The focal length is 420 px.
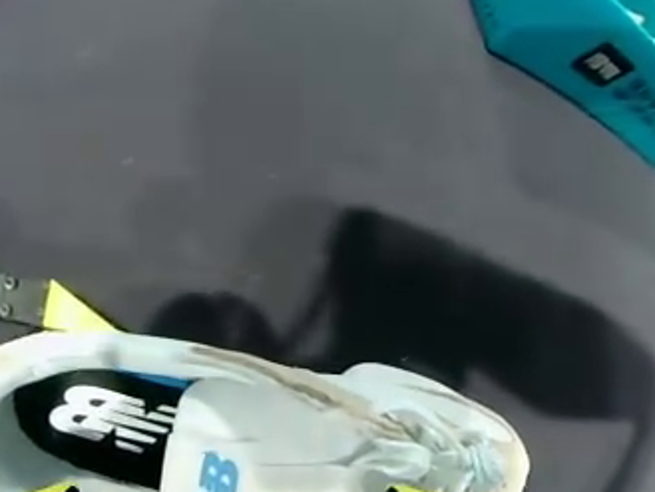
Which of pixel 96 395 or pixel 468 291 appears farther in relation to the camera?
pixel 468 291

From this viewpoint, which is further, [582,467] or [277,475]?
[582,467]

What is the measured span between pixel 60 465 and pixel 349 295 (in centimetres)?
17.7

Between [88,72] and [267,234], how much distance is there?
0.155 metres

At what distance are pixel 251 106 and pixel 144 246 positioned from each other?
0.109m

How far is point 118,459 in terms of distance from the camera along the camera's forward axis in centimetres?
14.8

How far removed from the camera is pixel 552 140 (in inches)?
14.19

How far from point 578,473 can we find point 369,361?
0.262 meters

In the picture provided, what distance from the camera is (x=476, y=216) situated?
295mm

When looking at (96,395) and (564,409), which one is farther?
(564,409)

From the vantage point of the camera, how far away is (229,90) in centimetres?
24.7

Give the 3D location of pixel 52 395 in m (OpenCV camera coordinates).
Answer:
(-0.113, 0.059, 0.138)

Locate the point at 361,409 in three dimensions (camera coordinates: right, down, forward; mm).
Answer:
(13, 54, 135)

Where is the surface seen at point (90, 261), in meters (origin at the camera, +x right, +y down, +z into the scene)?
(-0.122, 0.004, 0.195)

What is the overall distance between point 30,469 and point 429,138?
12.14 inches

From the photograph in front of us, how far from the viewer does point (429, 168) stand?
28.7 centimetres

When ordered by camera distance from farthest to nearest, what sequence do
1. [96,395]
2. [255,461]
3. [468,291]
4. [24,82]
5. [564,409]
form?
1. [564,409]
2. [468,291]
3. [24,82]
4. [96,395]
5. [255,461]

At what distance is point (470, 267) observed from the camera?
283mm

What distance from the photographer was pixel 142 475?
0.151 metres

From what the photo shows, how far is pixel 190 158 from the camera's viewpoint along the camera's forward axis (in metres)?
0.228

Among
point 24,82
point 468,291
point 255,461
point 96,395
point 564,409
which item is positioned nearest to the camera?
point 255,461

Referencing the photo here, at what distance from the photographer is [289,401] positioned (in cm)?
13.0

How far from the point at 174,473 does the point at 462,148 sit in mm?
288
